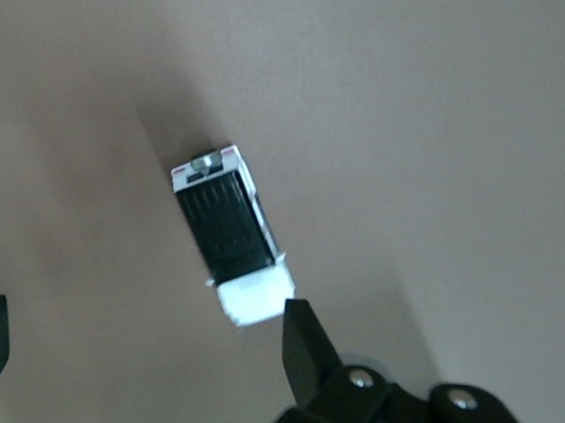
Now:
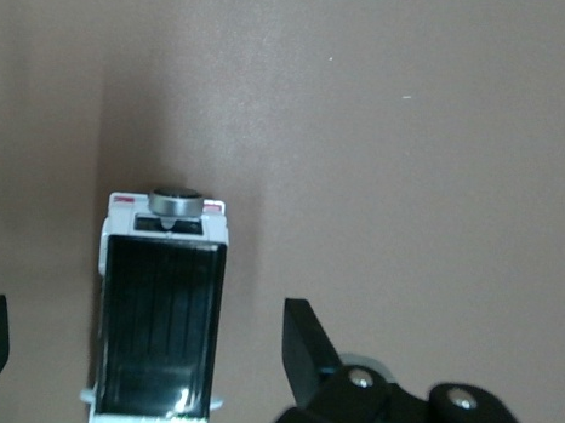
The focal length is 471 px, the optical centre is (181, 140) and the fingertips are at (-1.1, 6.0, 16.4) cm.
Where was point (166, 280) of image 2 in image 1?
[215, 201]
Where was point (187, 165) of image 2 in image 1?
[207, 129]
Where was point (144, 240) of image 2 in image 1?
[194, 186]
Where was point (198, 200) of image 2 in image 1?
[216, 152]
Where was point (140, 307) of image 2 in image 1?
[208, 221]
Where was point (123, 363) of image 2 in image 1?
[214, 254]
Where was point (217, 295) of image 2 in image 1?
[246, 196]
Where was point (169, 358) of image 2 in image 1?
[238, 241]
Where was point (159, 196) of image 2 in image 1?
[195, 160]
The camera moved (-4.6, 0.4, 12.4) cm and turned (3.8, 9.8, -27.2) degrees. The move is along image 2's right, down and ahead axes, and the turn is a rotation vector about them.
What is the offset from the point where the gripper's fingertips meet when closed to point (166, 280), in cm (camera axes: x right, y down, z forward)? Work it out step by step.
In image 1: (215, 201)
Lens distortion: small
Corrected for the turn = (215, 201) rotated by (-3.8, -9.8, 27.2) degrees = (97, 223)
Shift in x = 97 - 166 = -69 px
Pixels from centre = 97 - 181 = -84 px
Depth = (focal length × move right - pixels from centre × move ahead) / shift = (471 × (-4.6) - (-84) × 12.4) / (-69) = (-2166.6 - (-1041.6)) / (-69) = -1125 / (-69) = 16.3 cm
Right of the camera = (x - centre x) × depth / focal length = (166 - 181) × 16.3 / 471 = -0.5 cm
Down from the camera = (y - centre y) × depth / focal length = (280 - 140) × 16.3 / 471 = 4.8 cm
Offset = (right, down, depth) - fingertips = (-0.5, 4.8, 16.3) - (-1.1, 6.0, 16.4) = (0.6, -1.2, -0.1) cm
If I closed now, would that point be between the fingertips? maybe
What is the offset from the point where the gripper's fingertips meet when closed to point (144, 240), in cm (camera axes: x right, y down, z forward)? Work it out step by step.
In image 1: (194, 186)
Lens distortion: small
Corrected for the turn = (194, 186) rotated by (-3.8, -9.8, 27.2) degrees = (85, 199)
Shift in x = 85 - 144 = -59 px
Pixels from centre = 85 - 181 = -96 px
Depth = (focal length × move right - pixels from centre × move ahead) / shift = (471 × (-4.6) - (-96) × 12.4) / (-59) = (-2166.6 - (-1190.4)) / (-59) = -976.2 / (-59) = 16.5 cm
Right of the camera = (x - centre x) × depth / focal length = (144 - 181) × 16.5 / 471 = -1.3 cm
Down from the camera = (y - centre y) × depth / focal length = (240 - 140) × 16.5 / 471 = 3.5 cm
Offset = (right, down, depth) - fingertips = (-1.3, 3.5, 16.5) - (-1.1, 6.0, 16.4) = (-0.2, -2.5, 0.1) cm
If I closed now, would that point be between the fingertips? no
